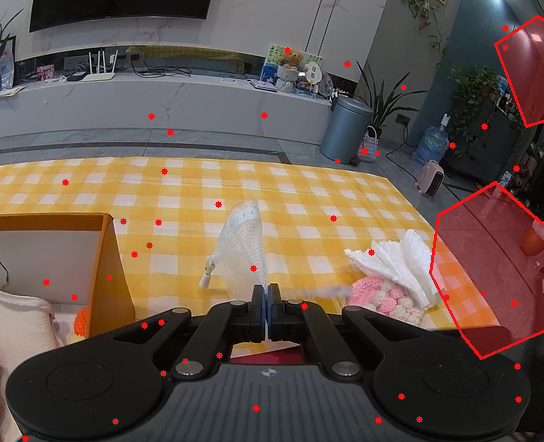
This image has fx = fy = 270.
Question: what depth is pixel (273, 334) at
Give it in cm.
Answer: The z-distance from the camera to pixel (273, 334) is 9.7 cm.

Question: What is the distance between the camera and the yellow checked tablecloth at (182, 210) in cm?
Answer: The distance between the camera and the yellow checked tablecloth at (182, 210) comes out to 32.9 cm.

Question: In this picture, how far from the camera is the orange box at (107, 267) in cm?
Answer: The orange box at (107, 267) appears at a camera distance of 13.6 cm.

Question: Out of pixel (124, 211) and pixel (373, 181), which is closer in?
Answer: Out of pixel (124, 211) and pixel (373, 181), closest to the camera is pixel (124, 211).

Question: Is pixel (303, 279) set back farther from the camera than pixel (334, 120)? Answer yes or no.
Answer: No

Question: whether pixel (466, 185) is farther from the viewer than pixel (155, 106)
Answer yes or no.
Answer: Yes

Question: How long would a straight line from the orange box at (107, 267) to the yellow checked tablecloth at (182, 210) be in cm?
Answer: Taking depth into account, the orange box at (107, 267) and the yellow checked tablecloth at (182, 210) are 19.7 cm apart.

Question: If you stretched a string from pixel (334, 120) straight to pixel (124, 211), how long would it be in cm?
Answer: Pixel (124, 211) lies at a distance from pixel (334, 120) of about 145.6 cm.

